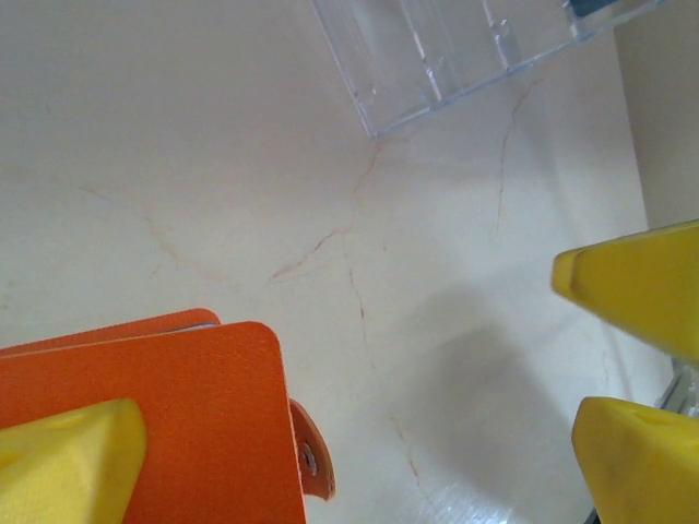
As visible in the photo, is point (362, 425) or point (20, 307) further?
point (362, 425)

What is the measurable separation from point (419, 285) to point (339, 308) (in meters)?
0.051

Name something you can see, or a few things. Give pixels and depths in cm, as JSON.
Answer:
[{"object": "card holder", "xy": [186, 426], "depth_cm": 9.0}]

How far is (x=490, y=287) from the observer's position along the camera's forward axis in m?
0.247

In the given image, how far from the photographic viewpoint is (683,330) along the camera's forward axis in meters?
0.104

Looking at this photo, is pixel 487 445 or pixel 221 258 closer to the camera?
pixel 221 258

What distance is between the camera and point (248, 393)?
0.304 feet

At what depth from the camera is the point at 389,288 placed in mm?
191

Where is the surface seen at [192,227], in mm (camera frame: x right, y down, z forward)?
(-49, -11, 135)

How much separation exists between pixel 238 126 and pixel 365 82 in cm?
7.2

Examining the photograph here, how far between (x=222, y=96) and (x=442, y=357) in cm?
15.2

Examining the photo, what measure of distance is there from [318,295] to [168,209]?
0.062 metres

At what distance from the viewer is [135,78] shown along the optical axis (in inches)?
5.01

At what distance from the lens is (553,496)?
27.5 centimetres

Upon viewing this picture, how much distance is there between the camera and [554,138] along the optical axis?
32.8 cm

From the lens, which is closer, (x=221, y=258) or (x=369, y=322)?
(x=221, y=258)

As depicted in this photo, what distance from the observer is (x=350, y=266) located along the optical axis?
0.176m

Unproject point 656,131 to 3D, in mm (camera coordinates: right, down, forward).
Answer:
(373, -158, 516)
